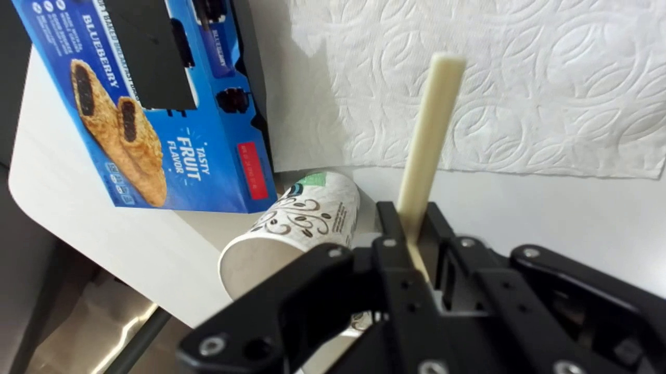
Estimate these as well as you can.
- The spot at pixel (553, 99) — depth in cm?
- 25.0 centimetres
- Report the depth value at the white paper towel near (546, 104). In cm, please.
- 25.3 centimetres
- From the camera, how far is the cup near (312, 213) in cm?
- 25.9 centimetres
- Which one is more distant from the lens: the spot at pixel (371, 355) or the box near (208, 135)?
- the box near (208, 135)
